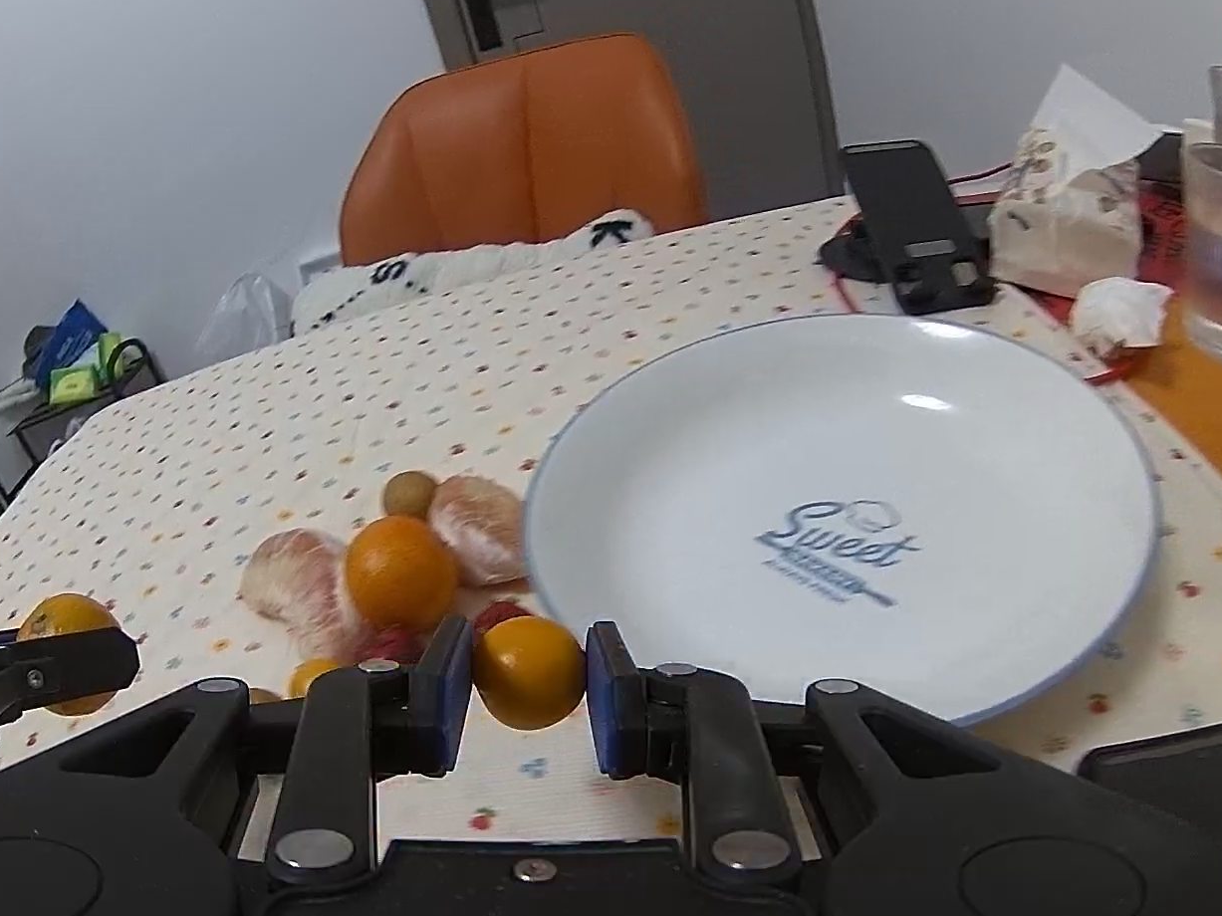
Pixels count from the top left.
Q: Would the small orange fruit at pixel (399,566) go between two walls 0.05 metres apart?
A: yes
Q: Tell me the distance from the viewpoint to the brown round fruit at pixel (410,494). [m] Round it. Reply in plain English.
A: The range from the camera to the brown round fruit at pixel (410,494) is 0.31 metres.
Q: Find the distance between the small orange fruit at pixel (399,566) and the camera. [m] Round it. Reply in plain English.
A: The depth of the small orange fruit at pixel (399,566) is 0.24 metres.
